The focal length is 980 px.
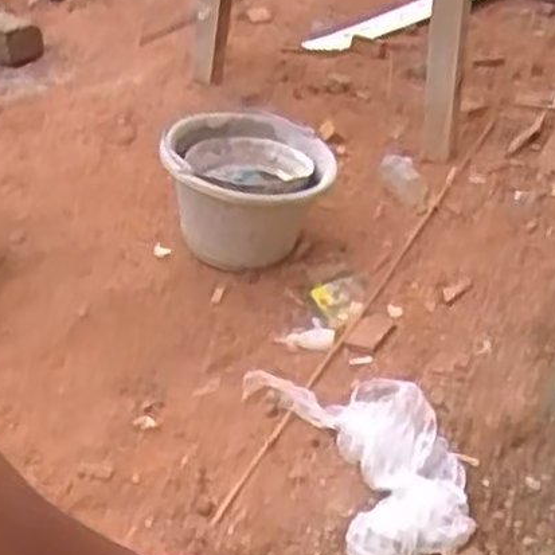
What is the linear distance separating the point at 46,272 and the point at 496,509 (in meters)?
0.806

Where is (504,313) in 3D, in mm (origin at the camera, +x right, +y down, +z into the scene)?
(327, 52, 1416)

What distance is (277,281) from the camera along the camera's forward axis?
58.33 inches

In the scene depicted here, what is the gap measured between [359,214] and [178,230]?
1.049 ft

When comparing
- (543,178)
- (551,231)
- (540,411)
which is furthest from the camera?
(543,178)

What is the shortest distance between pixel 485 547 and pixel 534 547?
0.161 ft

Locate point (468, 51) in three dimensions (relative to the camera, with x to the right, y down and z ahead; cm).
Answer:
(47.2, -55.8, 244.4)

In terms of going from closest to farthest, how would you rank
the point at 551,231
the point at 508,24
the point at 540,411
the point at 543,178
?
the point at 540,411 < the point at 551,231 < the point at 543,178 < the point at 508,24

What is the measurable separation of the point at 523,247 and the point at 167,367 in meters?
0.595

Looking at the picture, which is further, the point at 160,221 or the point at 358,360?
the point at 160,221

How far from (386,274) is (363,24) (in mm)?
984

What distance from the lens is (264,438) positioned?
119.6 centimetres

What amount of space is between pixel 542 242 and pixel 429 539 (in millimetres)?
618

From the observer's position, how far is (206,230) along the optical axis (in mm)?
1414

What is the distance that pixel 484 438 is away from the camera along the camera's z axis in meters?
1.161

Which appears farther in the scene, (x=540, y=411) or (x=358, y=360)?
(x=358, y=360)

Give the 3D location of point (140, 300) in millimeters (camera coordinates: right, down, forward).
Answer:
(-202, 34, 1440)

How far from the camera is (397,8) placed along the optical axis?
234.3 cm

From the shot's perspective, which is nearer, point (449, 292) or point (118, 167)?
point (449, 292)

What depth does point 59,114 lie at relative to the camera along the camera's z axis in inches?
76.55

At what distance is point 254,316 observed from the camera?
4.676 ft

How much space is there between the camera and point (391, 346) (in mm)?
1346

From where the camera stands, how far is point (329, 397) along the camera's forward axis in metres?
1.243
